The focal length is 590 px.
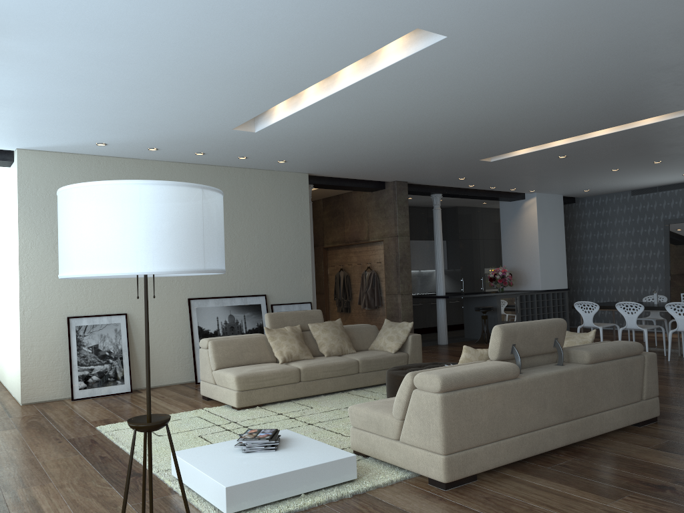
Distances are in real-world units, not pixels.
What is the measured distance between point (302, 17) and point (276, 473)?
2828mm

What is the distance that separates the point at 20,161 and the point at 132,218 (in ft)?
18.5

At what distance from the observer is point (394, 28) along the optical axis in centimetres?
401

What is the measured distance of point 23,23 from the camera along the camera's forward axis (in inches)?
147

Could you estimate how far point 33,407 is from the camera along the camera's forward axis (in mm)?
6723

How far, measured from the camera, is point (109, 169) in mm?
7551

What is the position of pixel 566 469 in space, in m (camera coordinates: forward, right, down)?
(3.91, 1.48, 1.41)

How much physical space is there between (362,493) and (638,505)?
61.2 inches

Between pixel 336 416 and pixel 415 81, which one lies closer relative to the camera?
pixel 415 81

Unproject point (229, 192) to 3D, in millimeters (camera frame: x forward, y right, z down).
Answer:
(8488, -1613, -914)

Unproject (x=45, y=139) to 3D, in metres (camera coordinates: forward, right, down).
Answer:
(6.59, -3.30, -1.30)

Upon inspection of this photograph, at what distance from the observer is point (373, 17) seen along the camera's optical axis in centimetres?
383

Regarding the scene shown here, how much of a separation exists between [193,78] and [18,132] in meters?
2.65

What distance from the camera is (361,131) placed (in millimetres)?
6797

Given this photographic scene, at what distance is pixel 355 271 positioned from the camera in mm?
11446

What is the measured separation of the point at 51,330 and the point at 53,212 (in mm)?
1420

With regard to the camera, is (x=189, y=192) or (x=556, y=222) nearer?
(x=189, y=192)

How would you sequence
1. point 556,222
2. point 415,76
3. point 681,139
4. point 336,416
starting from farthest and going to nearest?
point 556,222
point 681,139
point 336,416
point 415,76

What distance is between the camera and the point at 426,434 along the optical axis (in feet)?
12.2

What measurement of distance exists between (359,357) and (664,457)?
3.56 meters

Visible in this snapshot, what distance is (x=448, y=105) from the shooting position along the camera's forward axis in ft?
19.2

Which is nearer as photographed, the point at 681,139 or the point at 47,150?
the point at 47,150

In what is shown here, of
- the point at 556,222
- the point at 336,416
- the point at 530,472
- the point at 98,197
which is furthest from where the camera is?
the point at 556,222
